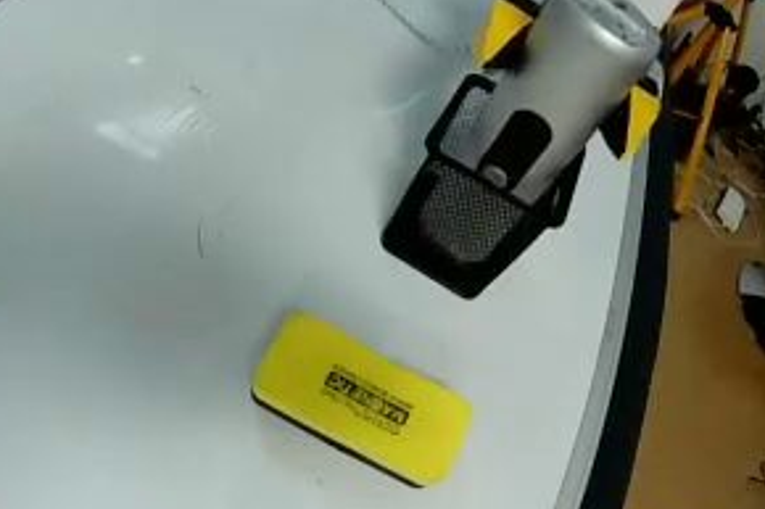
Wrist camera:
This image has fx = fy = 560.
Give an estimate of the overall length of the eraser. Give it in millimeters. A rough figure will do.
I'd guess 111 millimeters.
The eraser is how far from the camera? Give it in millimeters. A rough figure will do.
Close to 274 millimeters.
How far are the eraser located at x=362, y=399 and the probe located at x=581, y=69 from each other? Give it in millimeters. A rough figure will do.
Roughly 183 millimeters.
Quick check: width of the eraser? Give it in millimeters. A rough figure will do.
Around 50 millimeters across.
